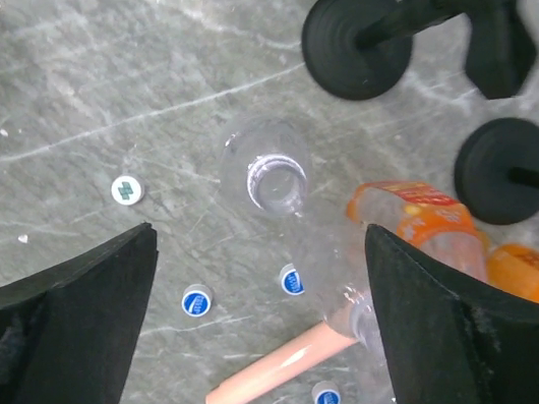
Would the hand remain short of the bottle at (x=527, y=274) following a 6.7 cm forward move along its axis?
Yes.
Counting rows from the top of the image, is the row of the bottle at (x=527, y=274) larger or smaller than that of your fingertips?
Larger.
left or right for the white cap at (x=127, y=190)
Left.
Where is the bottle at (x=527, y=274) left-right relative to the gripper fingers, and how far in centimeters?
25.3 cm to the right.
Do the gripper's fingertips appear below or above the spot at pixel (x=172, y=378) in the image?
Above.
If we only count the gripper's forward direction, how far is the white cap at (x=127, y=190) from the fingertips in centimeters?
Approximately 15.8 cm.
